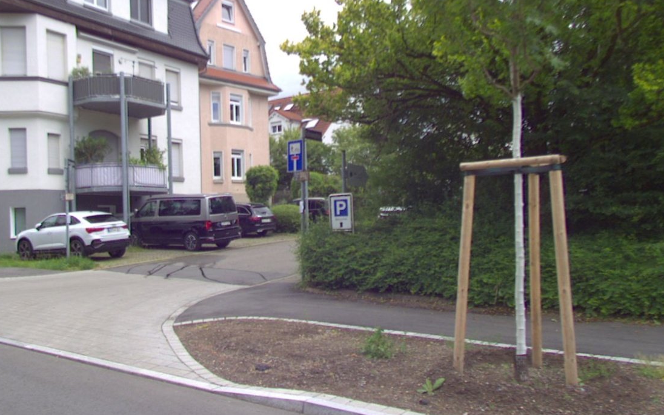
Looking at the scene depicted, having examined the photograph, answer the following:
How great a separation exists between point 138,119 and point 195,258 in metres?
9.63

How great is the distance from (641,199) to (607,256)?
1.05 m

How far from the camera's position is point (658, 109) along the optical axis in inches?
376

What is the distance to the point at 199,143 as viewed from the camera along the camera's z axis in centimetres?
2945

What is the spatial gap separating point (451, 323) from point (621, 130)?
12.0 feet

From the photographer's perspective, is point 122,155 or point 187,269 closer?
point 187,269

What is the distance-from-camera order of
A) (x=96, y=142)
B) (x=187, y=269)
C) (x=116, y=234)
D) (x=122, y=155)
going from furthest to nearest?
(x=122, y=155), (x=96, y=142), (x=116, y=234), (x=187, y=269)

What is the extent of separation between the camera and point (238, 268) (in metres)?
16.1

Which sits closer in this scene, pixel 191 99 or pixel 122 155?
pixel 122 155

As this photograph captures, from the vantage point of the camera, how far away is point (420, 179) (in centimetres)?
1225

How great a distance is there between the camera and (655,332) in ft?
24.6

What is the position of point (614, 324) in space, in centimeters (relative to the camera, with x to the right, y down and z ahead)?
(339, 140, 805)

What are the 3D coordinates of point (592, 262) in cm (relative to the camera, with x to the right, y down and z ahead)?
(346, 72, 883)

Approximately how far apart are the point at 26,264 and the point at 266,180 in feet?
43.8

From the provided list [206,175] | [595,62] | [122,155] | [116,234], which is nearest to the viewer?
[595,62]

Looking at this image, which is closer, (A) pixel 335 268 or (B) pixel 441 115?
(A) pixel 335 268

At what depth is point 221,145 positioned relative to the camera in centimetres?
3556

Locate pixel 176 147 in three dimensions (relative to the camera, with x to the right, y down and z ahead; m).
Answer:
(-7.46, -2.82, 28.26)

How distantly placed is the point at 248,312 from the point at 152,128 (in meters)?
19.9

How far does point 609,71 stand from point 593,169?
1712mm

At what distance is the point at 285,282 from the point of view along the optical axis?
13006 mm

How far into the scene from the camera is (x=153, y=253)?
20.7m

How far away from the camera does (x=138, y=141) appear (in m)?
25.7
